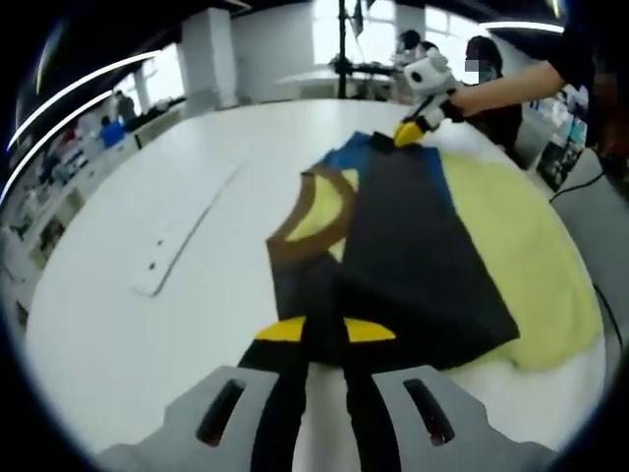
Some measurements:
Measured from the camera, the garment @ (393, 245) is 167 millimeters away.
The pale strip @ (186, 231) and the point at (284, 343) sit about 185 millimeters from each other.
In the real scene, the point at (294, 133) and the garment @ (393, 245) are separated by 316 millimeters, point to point.
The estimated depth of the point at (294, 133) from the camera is 379 millimeters.
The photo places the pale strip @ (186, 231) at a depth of 197 millimeters.
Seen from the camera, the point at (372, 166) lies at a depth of 256 millimeters.
